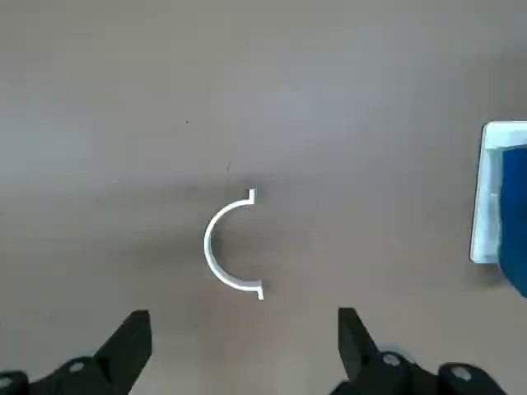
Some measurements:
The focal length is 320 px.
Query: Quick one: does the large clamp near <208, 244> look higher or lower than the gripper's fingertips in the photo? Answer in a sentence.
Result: The large clamp near <208, 244> is higher in the photo.
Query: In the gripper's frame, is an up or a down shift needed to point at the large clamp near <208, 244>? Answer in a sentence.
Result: The gripper should go down.
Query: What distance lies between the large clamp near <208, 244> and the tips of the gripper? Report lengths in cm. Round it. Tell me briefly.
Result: Roughly 41 centimetres.
